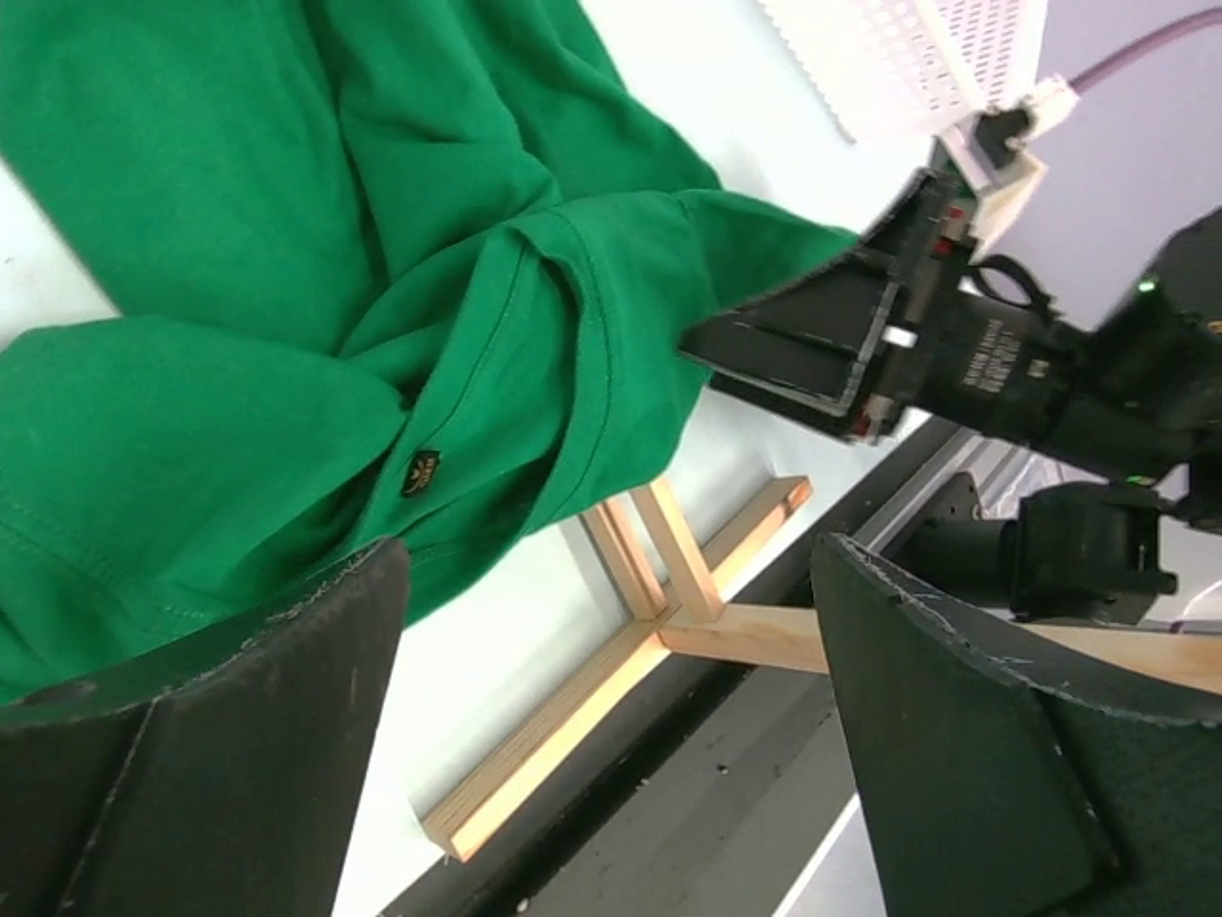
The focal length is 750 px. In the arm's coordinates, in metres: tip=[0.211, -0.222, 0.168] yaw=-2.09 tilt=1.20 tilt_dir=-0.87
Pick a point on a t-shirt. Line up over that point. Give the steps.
T-shirt: at (405, 256)
Spot straight below the gripper: (323, 576)
Offset right in the picture ≈ 0.013 m
Offset up in the picture ≈ 0.117 m
Picture right, in the arm's axes = (cos(yaw), sin(yaw)) = (cos(-2.09), sin(-2.09)) = (-0.496, -0.868)
Picture up, in the arm's axes = (-sin(yaw), cos(yaw)) = (0.868, -0.496)
Move = offset right * picture right + offset up * picture up = 0.013 * (-0.496, -0.868) + 0.117 * (0.868, -0.496) = (0.095, -0.069) m
New position = tip + move = (0.211, -0.222) + (0.095, -0.069) = (0.306, -0.291) m
Length of the move = sqrt(0.095^2 + (-0.069)^2) = 0.117 m
Already lined up (within 0.02 m)? 0.117 >= 0.02, so no
